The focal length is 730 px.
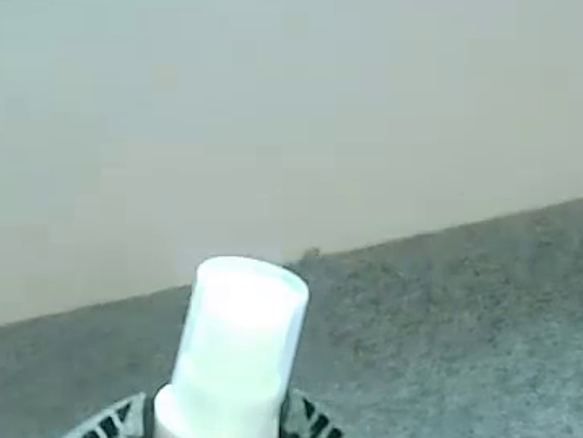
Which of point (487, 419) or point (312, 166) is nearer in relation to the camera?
point (487, 419)

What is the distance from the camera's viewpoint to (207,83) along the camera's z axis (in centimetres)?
41.2

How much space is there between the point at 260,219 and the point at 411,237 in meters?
0.098

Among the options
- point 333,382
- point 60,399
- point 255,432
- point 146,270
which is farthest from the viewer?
point 146,270

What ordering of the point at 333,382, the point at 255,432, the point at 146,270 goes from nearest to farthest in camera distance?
1. the point at 255,432
2. the point at 333,382
3. the point at 146,270

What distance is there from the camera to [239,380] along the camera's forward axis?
0.392 feet

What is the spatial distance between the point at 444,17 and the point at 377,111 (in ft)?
0.199

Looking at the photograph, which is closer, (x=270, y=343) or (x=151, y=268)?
(x=270, y=343)

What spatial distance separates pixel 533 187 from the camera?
0.463m

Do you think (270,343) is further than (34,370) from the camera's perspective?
No

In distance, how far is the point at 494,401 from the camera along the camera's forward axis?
1.165 ft

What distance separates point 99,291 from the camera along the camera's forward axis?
0.484 m

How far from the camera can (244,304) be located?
0.120 meters

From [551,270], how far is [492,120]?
3.63 inches

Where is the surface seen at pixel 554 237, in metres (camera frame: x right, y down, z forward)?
(0.155, 0.012, 0.443)

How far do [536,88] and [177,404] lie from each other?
36.1cm

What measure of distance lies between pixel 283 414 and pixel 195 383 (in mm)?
17

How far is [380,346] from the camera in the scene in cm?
40.0

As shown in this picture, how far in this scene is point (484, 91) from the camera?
0.428m

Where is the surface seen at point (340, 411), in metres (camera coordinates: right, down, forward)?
(0.025, 0.098, 0.369)

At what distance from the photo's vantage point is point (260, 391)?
4.75 inches

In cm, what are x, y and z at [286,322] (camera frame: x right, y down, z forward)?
(-0.1, 1.7, 12.3)

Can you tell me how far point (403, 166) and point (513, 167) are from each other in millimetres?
67
